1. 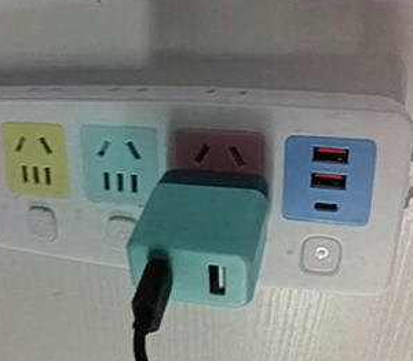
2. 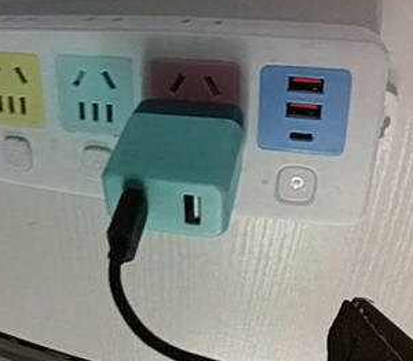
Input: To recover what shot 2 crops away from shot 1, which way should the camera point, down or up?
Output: up
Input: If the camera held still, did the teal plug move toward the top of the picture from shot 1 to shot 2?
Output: yes
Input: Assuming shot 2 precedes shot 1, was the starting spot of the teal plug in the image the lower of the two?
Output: no
